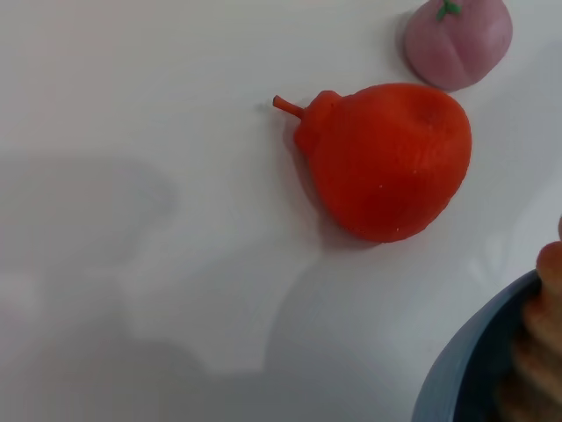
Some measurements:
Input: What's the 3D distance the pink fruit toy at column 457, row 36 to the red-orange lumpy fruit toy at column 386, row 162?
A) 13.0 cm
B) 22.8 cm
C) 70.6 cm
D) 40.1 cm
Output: A
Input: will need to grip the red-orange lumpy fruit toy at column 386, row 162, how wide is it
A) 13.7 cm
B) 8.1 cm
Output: B
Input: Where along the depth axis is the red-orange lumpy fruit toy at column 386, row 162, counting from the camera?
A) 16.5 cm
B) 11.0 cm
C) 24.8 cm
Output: C
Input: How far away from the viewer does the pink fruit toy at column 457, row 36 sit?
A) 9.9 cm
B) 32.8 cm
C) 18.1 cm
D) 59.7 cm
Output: B
